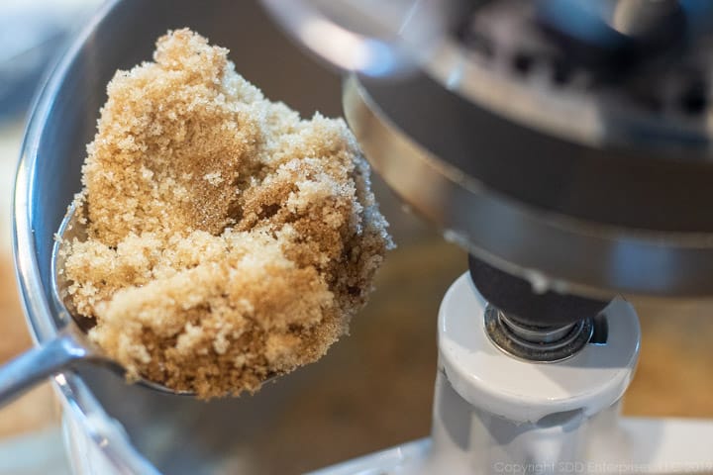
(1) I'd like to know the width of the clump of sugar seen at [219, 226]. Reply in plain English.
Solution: The real width of the clump of sugar seen at [219, 226] is roughly 5.7 centimeters.
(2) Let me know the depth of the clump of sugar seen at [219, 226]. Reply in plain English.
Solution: In this image, the depth of the clump of sugar seen at [219, 226] is roughly 23.2 centimeters.
